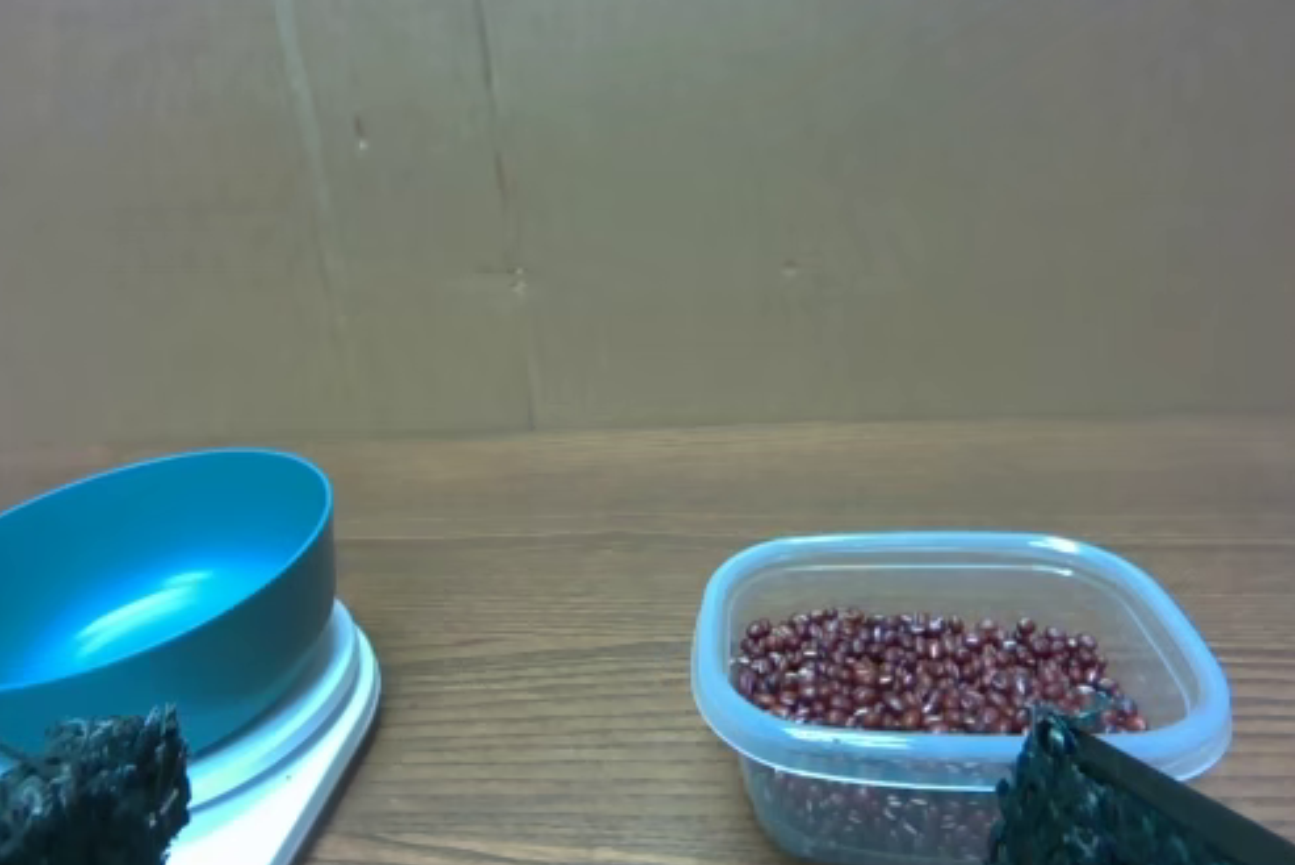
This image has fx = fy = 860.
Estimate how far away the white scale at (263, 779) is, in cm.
31.3
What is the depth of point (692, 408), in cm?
63.0
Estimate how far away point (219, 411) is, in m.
0.695
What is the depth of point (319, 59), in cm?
57.3
